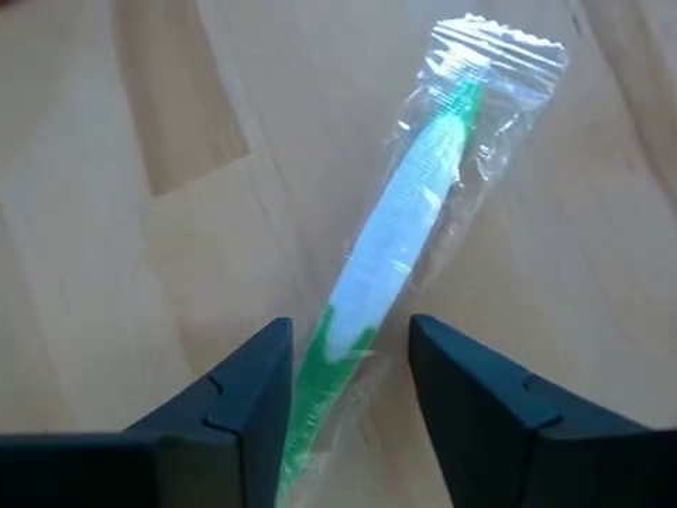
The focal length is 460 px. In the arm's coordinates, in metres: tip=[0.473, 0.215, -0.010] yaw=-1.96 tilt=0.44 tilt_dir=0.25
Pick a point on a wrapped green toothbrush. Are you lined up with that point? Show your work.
Wrapped green toothbrush: at (385, 288)
Spot straight below the gripper: (361, 330)
Error right in the image: about 0.008 m
Error up in the image: about 0.012 m
Image right, in the arm's axes = (cos(yaw), sin(yaw)) = (cos(-1.96), sin(-1.96)) = (-0.379, -0.925)
Image up, in the arm's axes = (-sin(yaw), cos(yaw)) = (0.925, -0.379)
Move = error right * image right + error up * image up = 0.008 * (-0.379, -0.925) + 0.012 * (0.925, -0.379) = (0.008, -0.012) m
New position = tip + move = (0.473, 0.215) + (0.008, -0.012) = (0.481, 0.203) m
Length of the move = sqrt(0.008^2 + (-0.012)^2) = 0.014 m
Lined up (within 0.02 m)? 0.014 < 0.02, so yes
